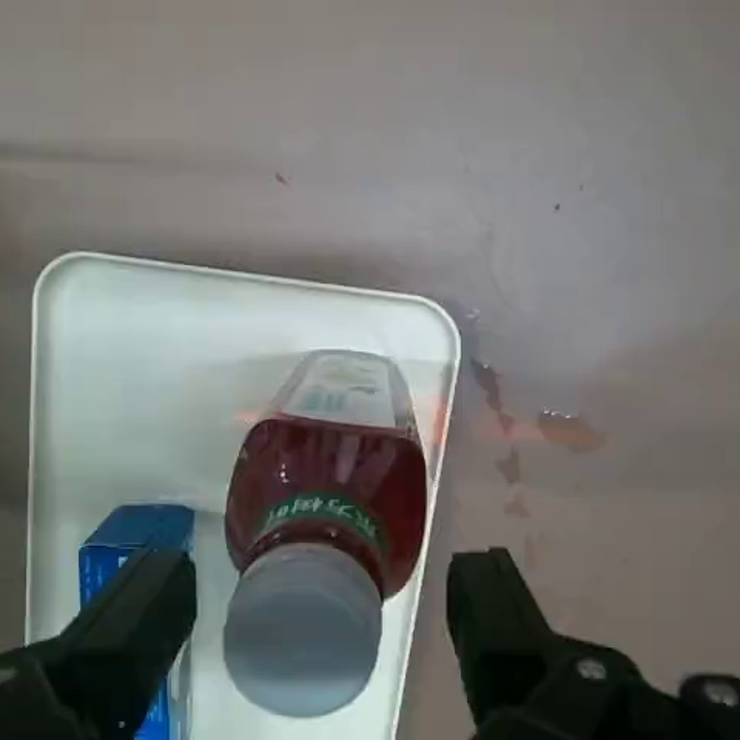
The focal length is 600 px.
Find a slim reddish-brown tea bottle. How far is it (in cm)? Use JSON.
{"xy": [327, 507], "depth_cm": 17.8}
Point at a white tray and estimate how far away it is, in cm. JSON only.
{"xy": [159, 358], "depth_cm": 38.1}
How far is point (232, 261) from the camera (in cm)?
37.0
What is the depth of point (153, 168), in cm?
35.9
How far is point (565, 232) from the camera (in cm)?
36.4
